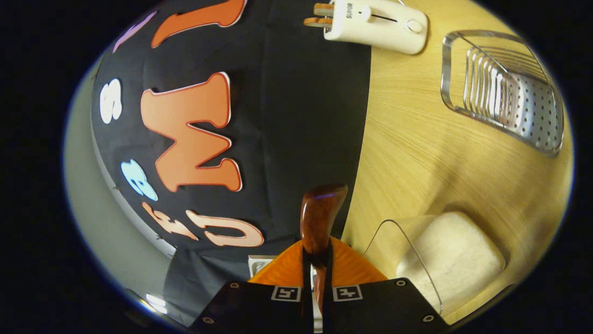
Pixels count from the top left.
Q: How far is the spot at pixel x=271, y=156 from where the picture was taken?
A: 466 millimetres
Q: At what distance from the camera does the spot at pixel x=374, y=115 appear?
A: 413 millimetres
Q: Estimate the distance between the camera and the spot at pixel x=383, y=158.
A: 401 millimetres
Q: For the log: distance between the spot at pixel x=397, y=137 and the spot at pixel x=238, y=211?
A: 540 millimetres
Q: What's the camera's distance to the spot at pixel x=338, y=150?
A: 496 millimetres
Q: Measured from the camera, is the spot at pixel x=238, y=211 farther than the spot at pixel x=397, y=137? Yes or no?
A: Yes
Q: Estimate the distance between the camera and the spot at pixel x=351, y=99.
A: 423 millimetres
